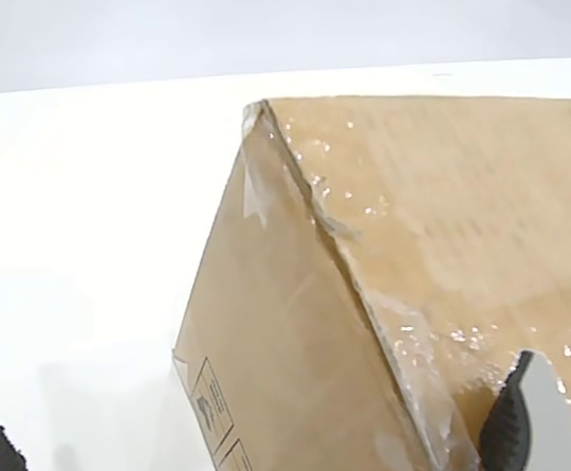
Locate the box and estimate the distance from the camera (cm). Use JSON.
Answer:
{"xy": [538, 279], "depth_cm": 15.6}

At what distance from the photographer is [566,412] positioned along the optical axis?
0.328ft

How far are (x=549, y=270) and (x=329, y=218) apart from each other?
0.072 m

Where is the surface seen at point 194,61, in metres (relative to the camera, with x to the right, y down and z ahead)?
(-0.282, -0.525, 1.648)

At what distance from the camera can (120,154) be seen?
34.5 cm

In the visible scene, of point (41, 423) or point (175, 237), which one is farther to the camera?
point (175, 237)

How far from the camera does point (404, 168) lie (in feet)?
0.538

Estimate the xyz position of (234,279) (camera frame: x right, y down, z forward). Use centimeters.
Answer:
(-1.9, 1.6, 18.5)

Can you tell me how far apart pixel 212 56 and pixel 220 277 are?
5.293 ft

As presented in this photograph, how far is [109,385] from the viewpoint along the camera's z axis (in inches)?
9.43

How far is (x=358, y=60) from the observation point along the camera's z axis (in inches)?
77.53

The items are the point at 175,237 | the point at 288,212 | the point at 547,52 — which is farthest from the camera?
the point at 547,52

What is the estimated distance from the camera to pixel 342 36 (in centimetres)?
204.1

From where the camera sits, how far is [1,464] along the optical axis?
79mm

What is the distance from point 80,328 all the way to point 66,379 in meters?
0.030

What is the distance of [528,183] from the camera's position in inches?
7.11

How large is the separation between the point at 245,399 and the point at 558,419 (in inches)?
4.48

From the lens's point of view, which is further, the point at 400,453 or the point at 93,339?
the point at 93,339
